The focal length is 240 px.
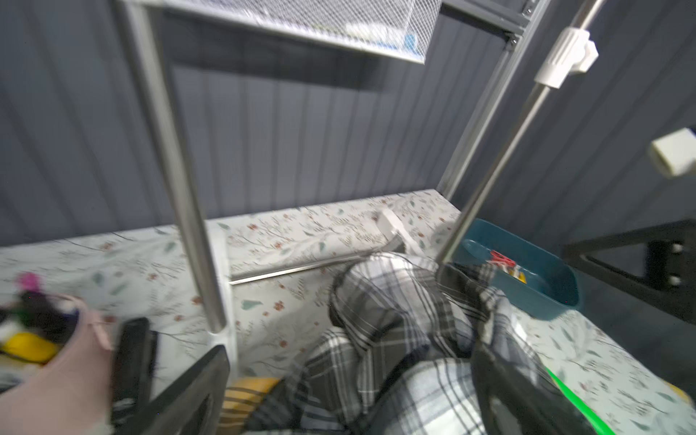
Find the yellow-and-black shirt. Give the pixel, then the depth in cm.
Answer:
(244, 392), 22.7 cm

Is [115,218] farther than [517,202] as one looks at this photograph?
No

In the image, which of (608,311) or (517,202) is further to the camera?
(517,202)

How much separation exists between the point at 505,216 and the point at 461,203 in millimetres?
144

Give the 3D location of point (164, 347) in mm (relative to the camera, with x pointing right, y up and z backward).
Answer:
(-246, -163, -326)

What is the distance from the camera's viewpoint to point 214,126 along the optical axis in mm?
429

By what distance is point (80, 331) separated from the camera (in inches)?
8.89

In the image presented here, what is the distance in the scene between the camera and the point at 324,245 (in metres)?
0.528

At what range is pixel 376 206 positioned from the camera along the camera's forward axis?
0.684 m

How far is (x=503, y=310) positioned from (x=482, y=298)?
2.3cm

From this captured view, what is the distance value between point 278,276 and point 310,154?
0.259 meters

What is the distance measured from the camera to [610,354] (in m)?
0.464

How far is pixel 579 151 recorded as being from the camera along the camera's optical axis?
0.535 meters

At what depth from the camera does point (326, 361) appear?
222mm

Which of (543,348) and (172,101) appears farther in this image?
(543,348)

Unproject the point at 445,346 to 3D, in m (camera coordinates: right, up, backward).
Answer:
(0.097, -0.120, -0.242)

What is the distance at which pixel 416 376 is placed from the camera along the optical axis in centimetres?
19.4

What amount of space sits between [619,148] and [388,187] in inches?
19.21
